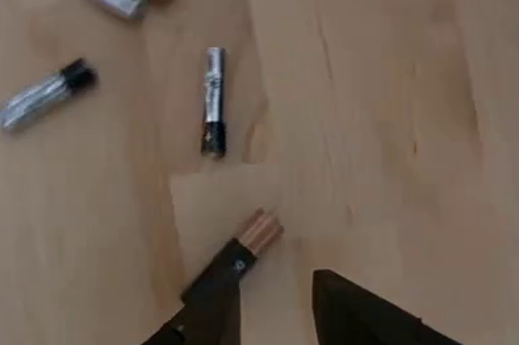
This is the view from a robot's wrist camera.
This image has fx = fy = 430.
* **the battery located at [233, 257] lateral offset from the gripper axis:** left 1.2 centimetres
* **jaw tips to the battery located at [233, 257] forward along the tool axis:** 5.8 centimetres
